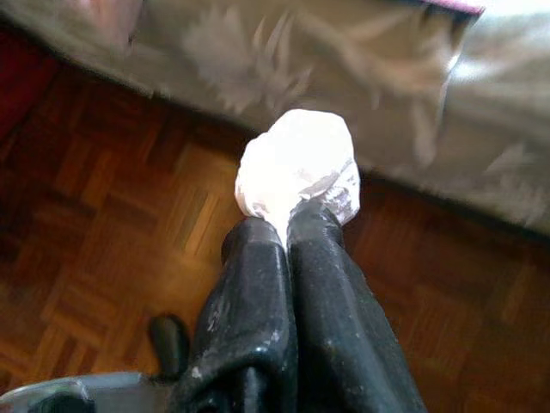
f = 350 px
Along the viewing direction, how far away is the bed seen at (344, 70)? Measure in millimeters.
Its depth is about 267 millimetres.
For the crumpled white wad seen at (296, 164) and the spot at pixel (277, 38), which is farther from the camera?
The spot at pixel (277, 38), I'd say.
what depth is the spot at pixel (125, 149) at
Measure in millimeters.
The camera is 771 millimetres from the spot at pixel (125, 149).
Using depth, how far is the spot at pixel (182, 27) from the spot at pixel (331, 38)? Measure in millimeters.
Approximately 135 millimetres.
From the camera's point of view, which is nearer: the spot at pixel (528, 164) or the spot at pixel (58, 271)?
The spot at pixel (528, 164) is closest.
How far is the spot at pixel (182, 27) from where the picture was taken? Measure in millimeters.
300 millimetres or so.
